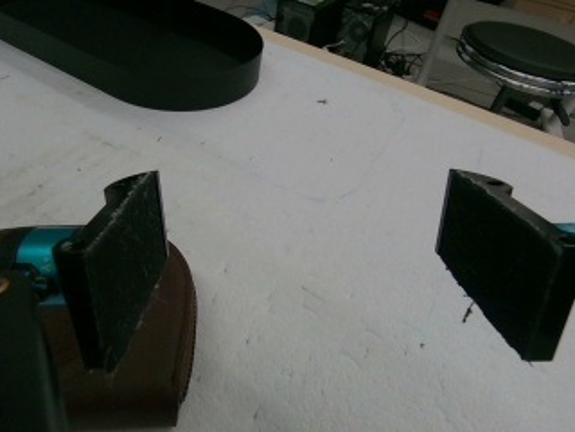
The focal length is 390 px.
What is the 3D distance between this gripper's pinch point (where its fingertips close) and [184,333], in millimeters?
71

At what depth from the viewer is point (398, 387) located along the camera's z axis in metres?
0.175

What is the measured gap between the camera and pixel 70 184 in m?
0.232

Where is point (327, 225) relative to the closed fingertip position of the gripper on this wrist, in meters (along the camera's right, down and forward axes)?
(0.021, -0.002, 0.128)

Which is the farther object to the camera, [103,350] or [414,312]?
[414,312]

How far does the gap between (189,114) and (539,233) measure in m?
0.272

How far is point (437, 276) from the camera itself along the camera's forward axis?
0.225 m

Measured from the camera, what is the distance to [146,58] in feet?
1.181

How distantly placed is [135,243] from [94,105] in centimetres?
25.1

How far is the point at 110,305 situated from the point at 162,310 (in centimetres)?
8.2

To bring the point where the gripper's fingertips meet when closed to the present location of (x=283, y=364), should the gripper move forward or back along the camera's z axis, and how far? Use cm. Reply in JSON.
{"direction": "forward", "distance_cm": 6.2}

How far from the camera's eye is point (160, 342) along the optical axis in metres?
0.147

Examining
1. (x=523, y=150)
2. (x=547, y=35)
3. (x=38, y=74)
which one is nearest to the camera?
(x=38, y=74)

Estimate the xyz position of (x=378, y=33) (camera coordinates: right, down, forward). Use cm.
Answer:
(36.3, -73.3, 158.2)

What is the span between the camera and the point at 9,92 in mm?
290

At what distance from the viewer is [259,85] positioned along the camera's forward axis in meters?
0.354

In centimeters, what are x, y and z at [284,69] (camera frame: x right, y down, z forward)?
(-0.3, -14.4, 38.4)

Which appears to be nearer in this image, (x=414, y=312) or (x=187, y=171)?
(x=414, y=312)

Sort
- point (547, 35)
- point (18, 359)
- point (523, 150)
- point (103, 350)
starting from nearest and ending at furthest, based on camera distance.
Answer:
point (18, 359)
point (103, 350)
point (523, 150)
point (547, 35)

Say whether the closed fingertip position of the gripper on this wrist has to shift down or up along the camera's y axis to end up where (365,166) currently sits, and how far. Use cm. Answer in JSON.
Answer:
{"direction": "up", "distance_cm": 4.5}

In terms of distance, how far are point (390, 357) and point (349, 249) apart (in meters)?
0.066

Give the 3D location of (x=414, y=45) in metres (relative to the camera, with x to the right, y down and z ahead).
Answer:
(0.677, -0.912, 2.119)

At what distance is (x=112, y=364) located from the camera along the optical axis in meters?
0.077

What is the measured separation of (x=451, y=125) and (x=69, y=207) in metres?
0.312

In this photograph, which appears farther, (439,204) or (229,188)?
(439,204)

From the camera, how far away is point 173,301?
0.524 feet

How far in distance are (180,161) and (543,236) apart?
0.226m
